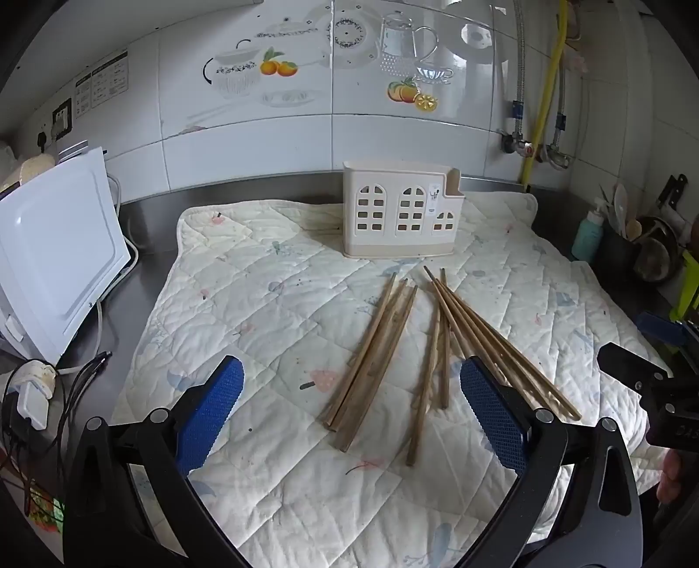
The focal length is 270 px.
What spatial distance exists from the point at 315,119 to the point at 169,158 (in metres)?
0.289

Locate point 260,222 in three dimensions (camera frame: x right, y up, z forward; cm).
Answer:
(-16.7, 10.9, 46.1)

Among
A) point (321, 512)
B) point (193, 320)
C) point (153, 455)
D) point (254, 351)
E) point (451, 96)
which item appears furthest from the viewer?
point (451, 96)

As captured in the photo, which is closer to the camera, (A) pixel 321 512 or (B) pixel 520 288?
(A) pixel 321 512

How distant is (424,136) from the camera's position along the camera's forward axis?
452mm

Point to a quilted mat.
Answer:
(262,306)

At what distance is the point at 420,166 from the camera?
41.3 cm

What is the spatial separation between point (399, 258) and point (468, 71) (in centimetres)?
41.2

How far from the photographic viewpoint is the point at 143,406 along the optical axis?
18.8 centimetres

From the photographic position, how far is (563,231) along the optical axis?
1.873 ft

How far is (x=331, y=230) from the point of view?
1.612 ft

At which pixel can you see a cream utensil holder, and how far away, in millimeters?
(400, 209), 383 millimeters

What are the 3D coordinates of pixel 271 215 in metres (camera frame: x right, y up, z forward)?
(-0.144, 0.122, 0.460)

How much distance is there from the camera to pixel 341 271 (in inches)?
15.37

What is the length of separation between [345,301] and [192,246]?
32.4cm

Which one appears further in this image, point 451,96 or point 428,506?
point 451,96

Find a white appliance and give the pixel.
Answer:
[56, 248]

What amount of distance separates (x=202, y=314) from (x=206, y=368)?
0.091 m

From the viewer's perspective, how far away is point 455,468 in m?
0.166

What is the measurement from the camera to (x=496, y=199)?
1.665 feet
